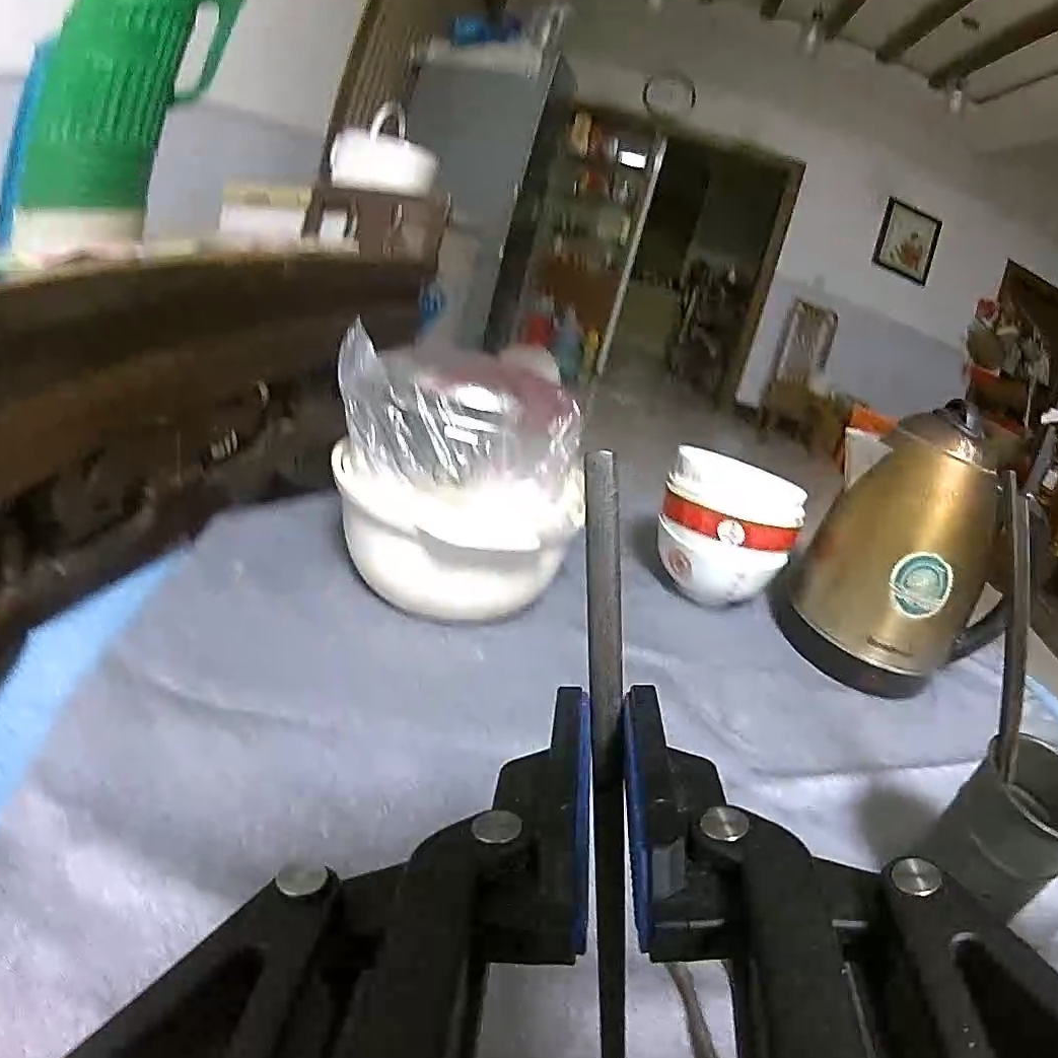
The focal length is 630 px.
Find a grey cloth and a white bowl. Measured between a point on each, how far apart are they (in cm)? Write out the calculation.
Grey cloth: at (267, 719), depth ≈ 28.0 cm
White bowl: at (717, 573), depth ≈ 48.1 cm
Offset across the image ≈ 27.2 cm
Depth offset = 48.1 - 28.0 = 20.1 cm
Distance = sqrt(offset across the image^2 + depth offset^2) = sqrt(27.2^2 + 20.1^2) = 33.8 cm
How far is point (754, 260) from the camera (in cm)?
438.5
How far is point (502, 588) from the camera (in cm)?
39.1
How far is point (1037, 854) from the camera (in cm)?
19.9
